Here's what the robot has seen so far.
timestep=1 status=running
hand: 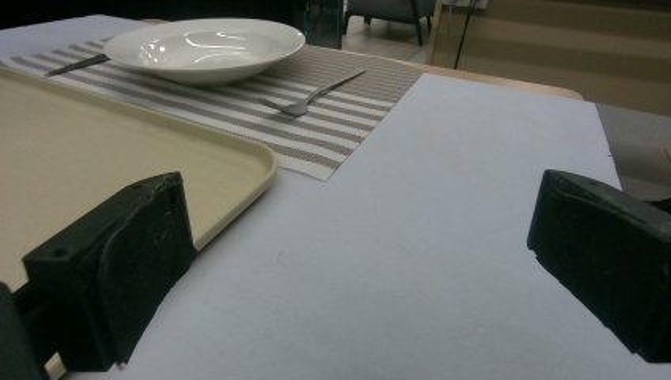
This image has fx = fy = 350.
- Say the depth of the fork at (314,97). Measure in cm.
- 35.2 cm
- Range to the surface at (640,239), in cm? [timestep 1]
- 6.2 cm
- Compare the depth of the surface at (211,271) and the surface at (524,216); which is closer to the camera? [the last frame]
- the surface at (211,271)
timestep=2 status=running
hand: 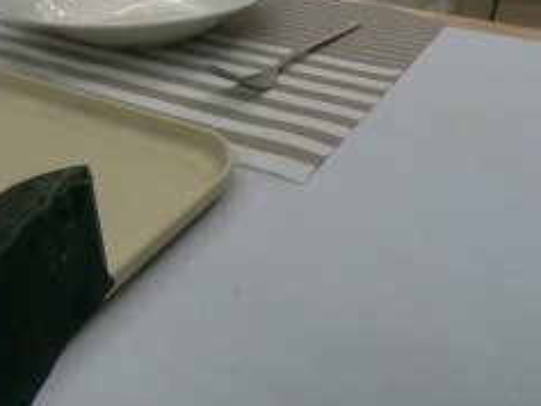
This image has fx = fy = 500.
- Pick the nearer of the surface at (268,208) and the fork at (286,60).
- the surface at (268,208)
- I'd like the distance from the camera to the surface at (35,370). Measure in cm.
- 7.1 cm
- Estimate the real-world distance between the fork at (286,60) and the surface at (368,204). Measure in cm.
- 16.5 cm
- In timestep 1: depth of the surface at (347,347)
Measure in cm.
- 14.4 cm
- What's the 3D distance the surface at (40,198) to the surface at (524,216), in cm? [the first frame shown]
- 30.0 cm
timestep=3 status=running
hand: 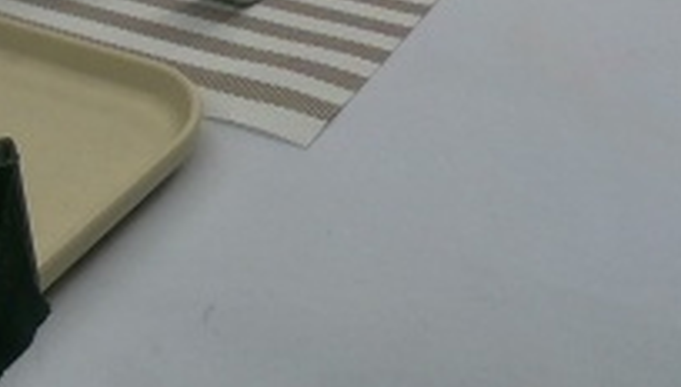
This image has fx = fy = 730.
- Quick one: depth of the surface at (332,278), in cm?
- 18.7 cm
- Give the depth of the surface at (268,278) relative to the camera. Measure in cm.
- 18.7 cm
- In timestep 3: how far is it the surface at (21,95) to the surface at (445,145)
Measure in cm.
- 14.2 cm
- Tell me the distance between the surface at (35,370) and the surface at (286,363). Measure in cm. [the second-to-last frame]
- 10.3 cm
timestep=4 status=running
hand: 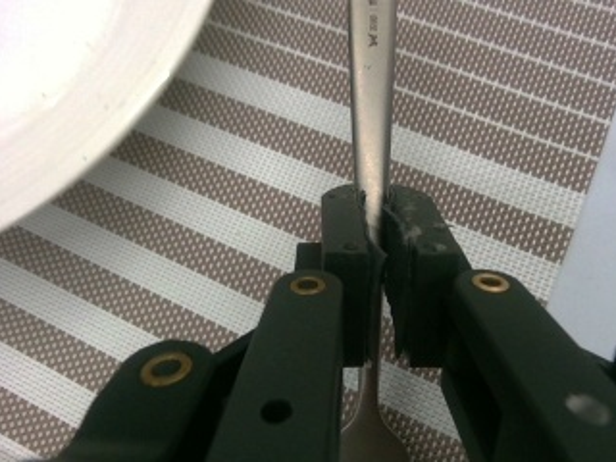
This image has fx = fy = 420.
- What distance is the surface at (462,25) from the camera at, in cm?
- 13.6 cm
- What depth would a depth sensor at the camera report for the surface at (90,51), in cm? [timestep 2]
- 37.5 cm
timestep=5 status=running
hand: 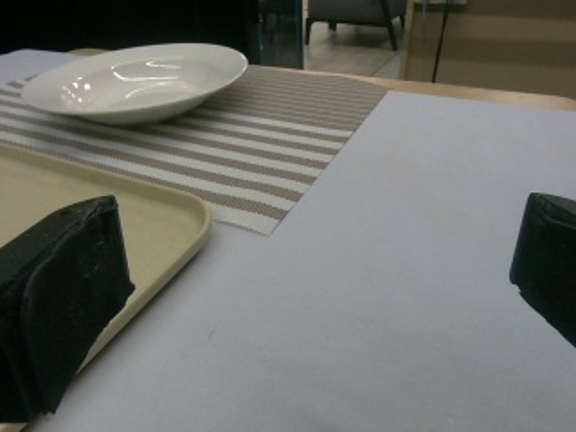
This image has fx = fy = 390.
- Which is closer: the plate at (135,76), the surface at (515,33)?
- the plate at (135,76)
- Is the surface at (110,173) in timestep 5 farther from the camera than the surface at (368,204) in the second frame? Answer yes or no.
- yes
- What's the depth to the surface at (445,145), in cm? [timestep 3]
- 23.4 cm
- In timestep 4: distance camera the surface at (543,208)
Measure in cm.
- 12.0 cm
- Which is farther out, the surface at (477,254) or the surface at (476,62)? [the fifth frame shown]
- the surface at (476,62)
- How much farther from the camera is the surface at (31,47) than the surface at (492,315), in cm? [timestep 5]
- 69.8 cm
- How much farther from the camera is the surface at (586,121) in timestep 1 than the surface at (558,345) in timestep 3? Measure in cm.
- 15.5 cm
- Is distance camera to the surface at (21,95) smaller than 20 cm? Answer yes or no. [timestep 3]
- no
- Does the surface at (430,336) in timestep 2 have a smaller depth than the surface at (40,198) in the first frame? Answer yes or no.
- yes
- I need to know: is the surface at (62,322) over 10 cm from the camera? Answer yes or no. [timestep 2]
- no
